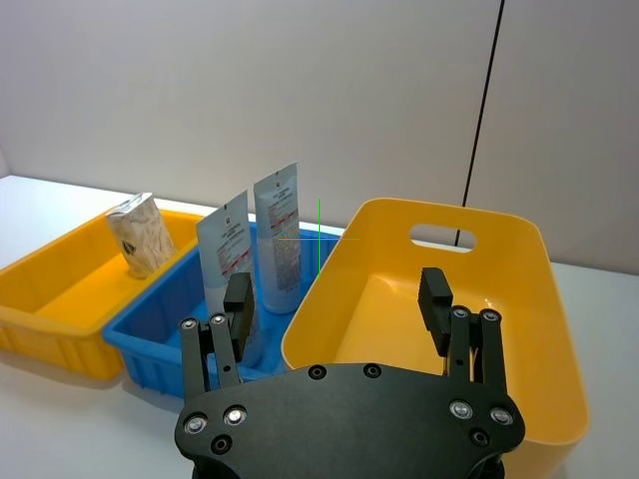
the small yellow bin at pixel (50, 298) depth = 0.490 meters
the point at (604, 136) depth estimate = 0.501 meters
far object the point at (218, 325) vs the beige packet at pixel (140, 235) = the beige packet at pixel (140, 235)
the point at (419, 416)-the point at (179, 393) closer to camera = the point at (419, 416)
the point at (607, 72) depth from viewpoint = 0.467 meters
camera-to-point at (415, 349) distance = 0.432 meters
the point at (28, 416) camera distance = 0.355 meters
